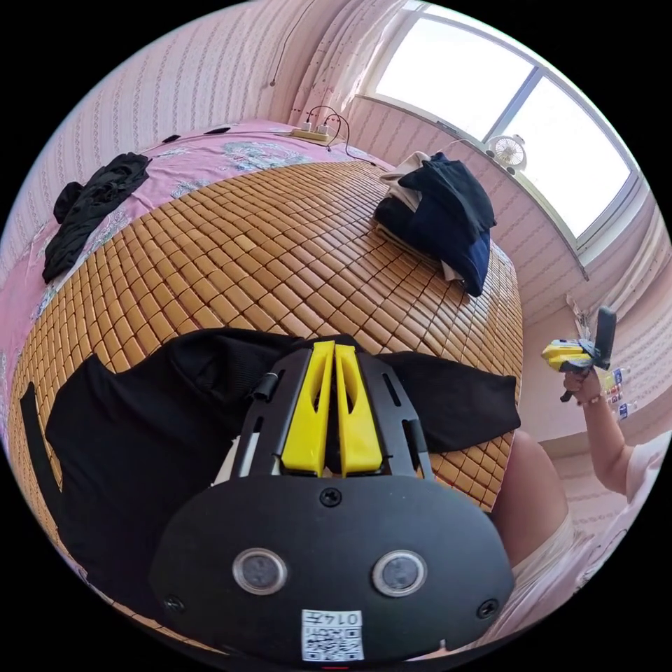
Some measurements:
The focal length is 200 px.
Is the spot at pixel (349, 228) farther from the camera than the spot at pixel (307, 273), or is it the other way around?
spot at pixel (349, 228)

Estimate the distance from the camera to the spot at pixel (426, 222). [inches]
13.1

Depth estimate for the spot at pixel (199, 339), please. [inches]
7.4

Does the spot at pixel (190, 462) or the spot at pixel (313, 255) sit farther from the camera?
spot at pixel (313, 255)

does the spot at pixel (423, 278) exceed 6.2 inches in distance from the camera
Answer yes or no.
Yes.

Checking: how far is the spot at pixel (307, 273) from the spot at pixel (190, 462) in inches?
11.7

